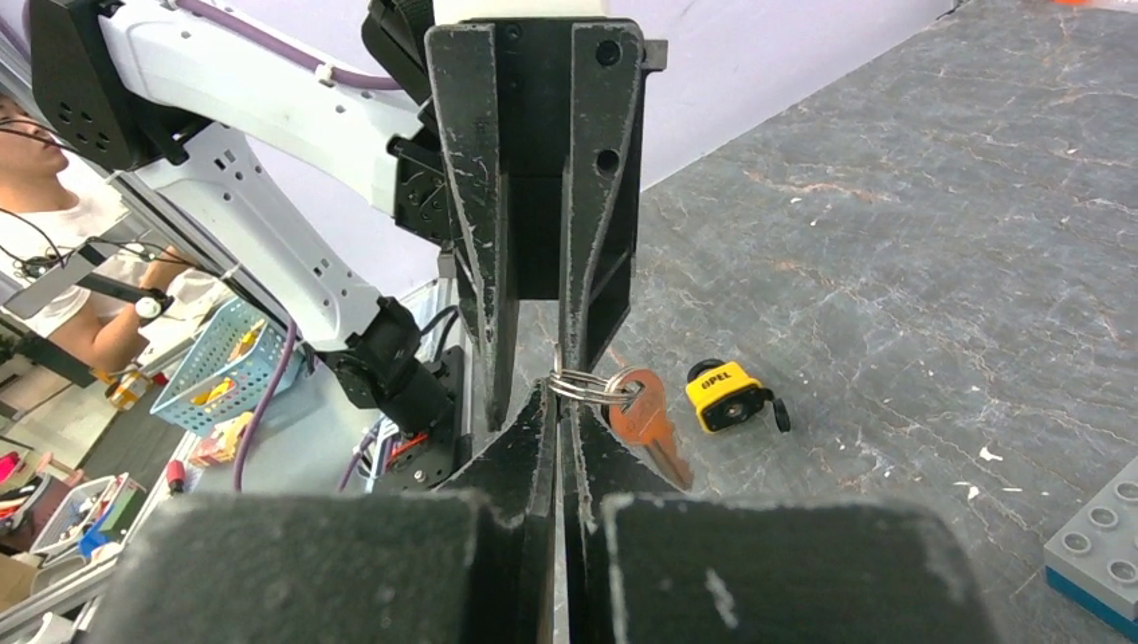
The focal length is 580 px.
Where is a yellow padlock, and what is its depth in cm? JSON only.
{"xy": [726, 393], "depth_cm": 40.6}
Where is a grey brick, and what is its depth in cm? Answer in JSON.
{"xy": [1094, 542], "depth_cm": 23.9}
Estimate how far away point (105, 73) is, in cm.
33.1
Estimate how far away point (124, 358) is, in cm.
136.0
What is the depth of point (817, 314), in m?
0.452
